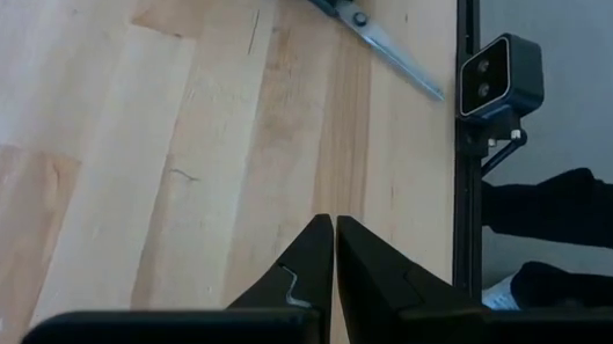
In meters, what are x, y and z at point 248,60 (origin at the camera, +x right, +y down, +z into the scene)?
(-0.038, -0.073, 0.245)

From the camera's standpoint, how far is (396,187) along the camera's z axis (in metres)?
0.25

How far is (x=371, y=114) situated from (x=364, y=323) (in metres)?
0.20

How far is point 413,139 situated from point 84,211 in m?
0.21

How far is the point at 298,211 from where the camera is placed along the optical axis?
228mm

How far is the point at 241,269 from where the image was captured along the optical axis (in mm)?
212

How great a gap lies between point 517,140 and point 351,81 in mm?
114

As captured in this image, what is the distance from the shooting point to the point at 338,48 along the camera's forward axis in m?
0.26

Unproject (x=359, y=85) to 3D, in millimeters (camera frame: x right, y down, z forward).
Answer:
(37, -60, 260)

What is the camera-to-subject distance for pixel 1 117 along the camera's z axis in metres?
0.20

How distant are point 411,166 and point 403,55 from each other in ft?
0.28

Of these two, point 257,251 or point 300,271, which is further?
point 257,251

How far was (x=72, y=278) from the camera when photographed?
19.2 centimetres

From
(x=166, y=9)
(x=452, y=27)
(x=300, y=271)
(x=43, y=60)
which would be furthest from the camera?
(x=452, y=27)

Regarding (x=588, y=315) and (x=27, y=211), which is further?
(x=27, y=211)

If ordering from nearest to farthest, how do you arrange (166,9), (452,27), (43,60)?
(43,60)
(166,9)
(452,27)

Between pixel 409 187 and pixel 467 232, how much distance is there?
0.05 metres

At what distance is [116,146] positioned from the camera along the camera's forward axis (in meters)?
0.21

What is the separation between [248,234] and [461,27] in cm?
23.0

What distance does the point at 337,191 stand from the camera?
0.24 m

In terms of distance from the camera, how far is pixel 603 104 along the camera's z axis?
3.745 ft

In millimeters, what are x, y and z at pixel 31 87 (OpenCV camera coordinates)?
(-158, -49, 210)

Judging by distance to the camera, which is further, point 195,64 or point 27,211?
point 195,64
